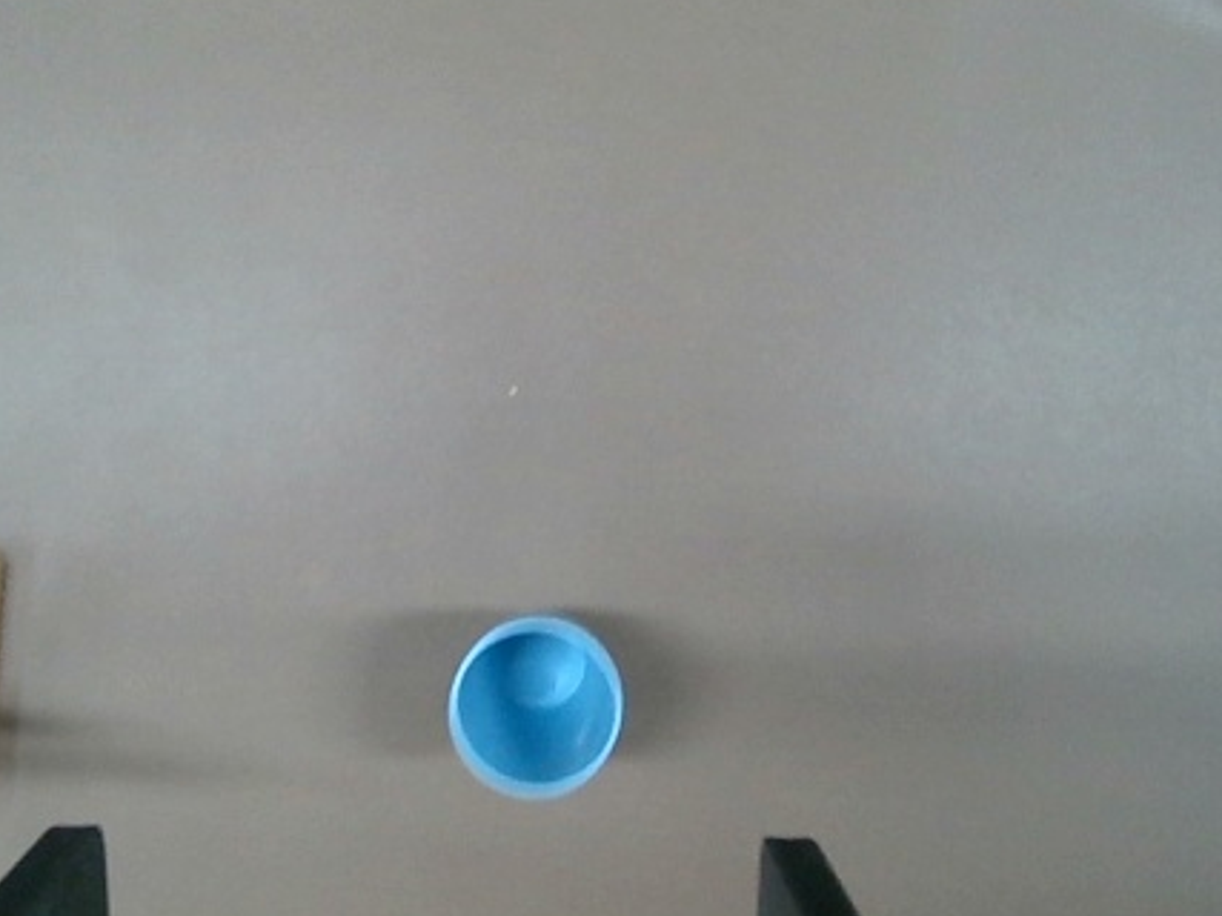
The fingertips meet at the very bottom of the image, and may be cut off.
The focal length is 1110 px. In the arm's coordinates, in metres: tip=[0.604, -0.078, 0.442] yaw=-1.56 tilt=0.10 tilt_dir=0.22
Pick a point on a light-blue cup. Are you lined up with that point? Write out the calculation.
Light-blue cup: pixel (536, 694)
Where the gripper would land: (503, 596)
Error right in the picture ~ 0.016 m
Error up in the picture ~ -0.053 m
Picture right, in the arm's axes = (cos(yaw), sin(yaw)) = (cos(-1.56), sin(-1.56)) = (0.011, -1.000)
Picture up, in the arm's axes = (-sin(yaw), cos(yaw)) = (1.000, 0.011)
Move = error right * picture right + error up * picture up = 0.016 * (0.011, -1.000) + (-0.053) * (1.000, 0.011) = (-0.053, -0.017) m
Target = tip + move = (0.604, -0.078) + (-0.053, -0.017) = (0.551, -0.095) m
Distance to move = sqrt((-0.053)**2 + (-0.017)**2) = 0.056 m
Lined up (within 0.02 m)? 0.056 >= 0.02, so no
